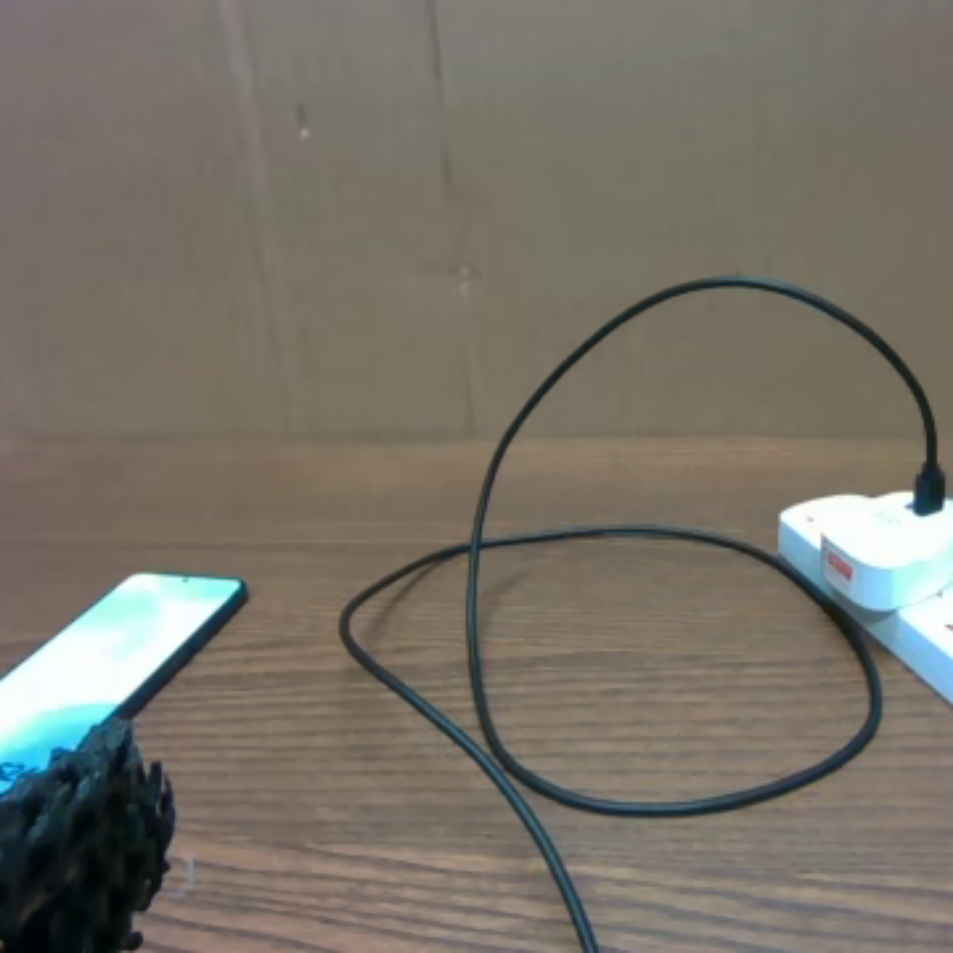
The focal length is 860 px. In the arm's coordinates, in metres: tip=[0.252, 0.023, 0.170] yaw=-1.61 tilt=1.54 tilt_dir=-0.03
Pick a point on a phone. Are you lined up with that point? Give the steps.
Phone: pixel (99, 671)
Going straight down, the gripper lands: below the image
Offset right in the image ≈ -0.249 m
Offset up in the image ≈ 0.247 m
Image right, in the arm's axes = (cos(yaw), sin(yaw)) = (cos(-1.61), sin(-1.61)) = (-0.039, -0.999)
Image up, in the arm's axes = (-sin(yaw), cos(yaw)) = (0.999, -0.039)
Move = offset right × image right + offset up × image up = -0.249 × (-0.039, -0.999) + 0.247 × (0.999, -0.039) = (0.256, 0.239) m
Target = tip + move = (0.252, 0.023) + (0.256, 0.239) = (0.508, 0.262) m
Distance to move = √(0.256² + 0.239²) = 0.350 m
Lined up (within 0.02 m)? 0.350 ≥ 0.02, so no
